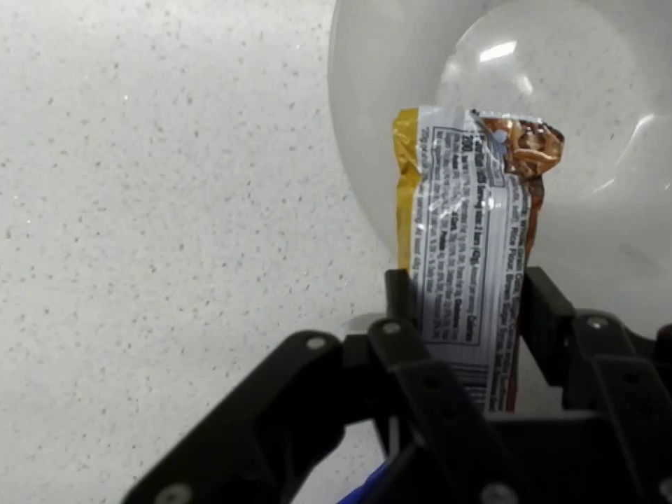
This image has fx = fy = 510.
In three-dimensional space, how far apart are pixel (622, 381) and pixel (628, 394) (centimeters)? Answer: 0.4
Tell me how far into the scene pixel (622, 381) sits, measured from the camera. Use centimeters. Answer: 9.1
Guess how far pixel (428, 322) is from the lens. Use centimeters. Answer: 15.2
